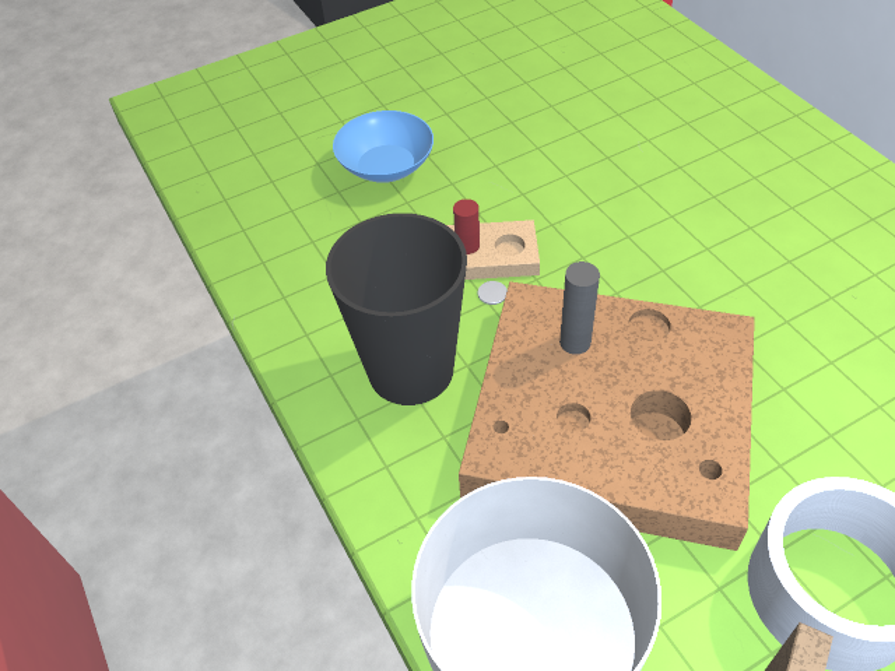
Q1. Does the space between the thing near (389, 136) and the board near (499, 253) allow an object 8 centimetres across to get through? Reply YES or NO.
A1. NO.

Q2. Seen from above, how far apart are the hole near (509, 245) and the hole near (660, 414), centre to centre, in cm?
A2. Approx. 19 centimetres.

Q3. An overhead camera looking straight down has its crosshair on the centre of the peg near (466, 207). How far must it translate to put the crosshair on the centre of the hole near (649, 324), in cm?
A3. Approx. 15 centimetres.

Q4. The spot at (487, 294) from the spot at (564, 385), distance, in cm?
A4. Approx. 12 centimetres.

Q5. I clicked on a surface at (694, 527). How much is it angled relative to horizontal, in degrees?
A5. Approx. 90 degrees.

